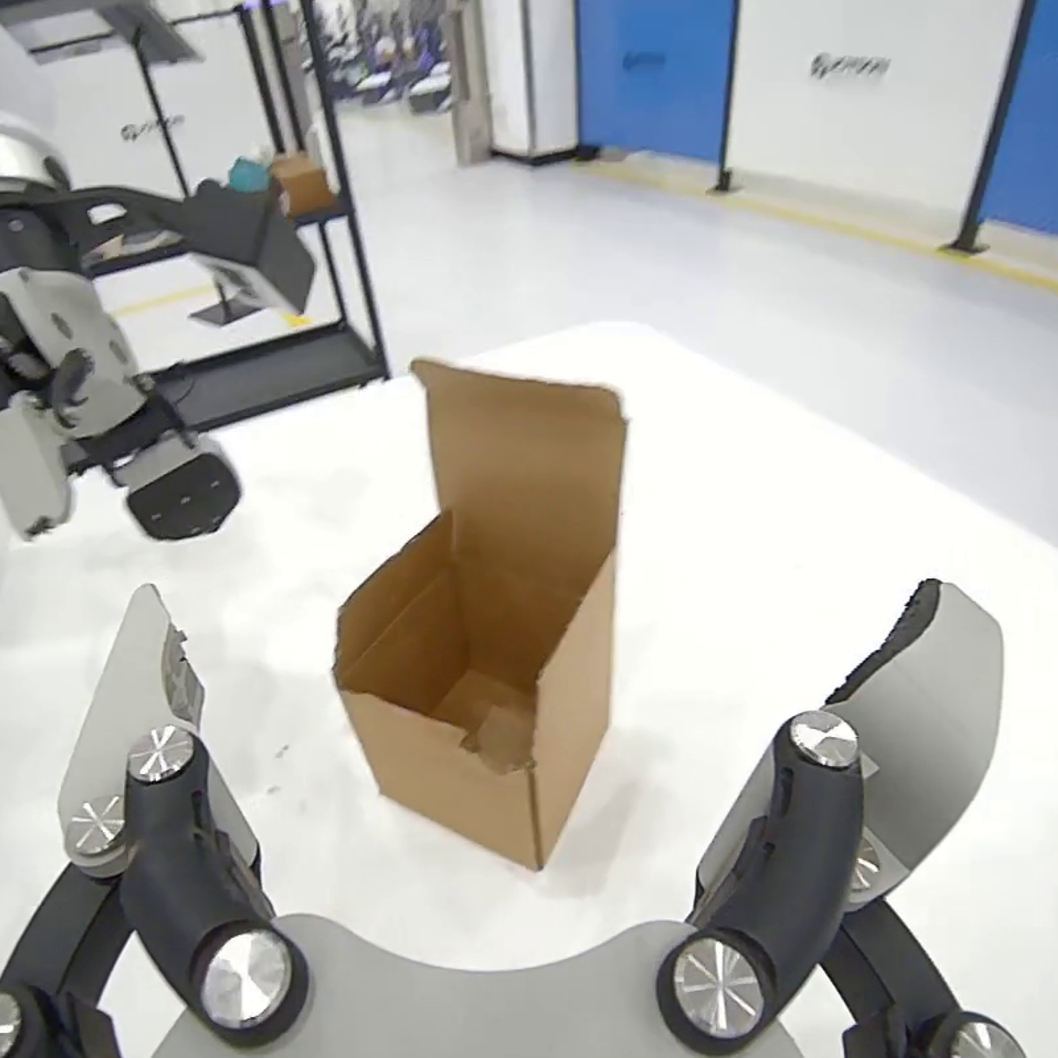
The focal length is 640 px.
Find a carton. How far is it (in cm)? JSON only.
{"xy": [482, 692], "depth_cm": 32.2}
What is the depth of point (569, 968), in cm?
5.9
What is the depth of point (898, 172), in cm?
230.5
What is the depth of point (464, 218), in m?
3.149
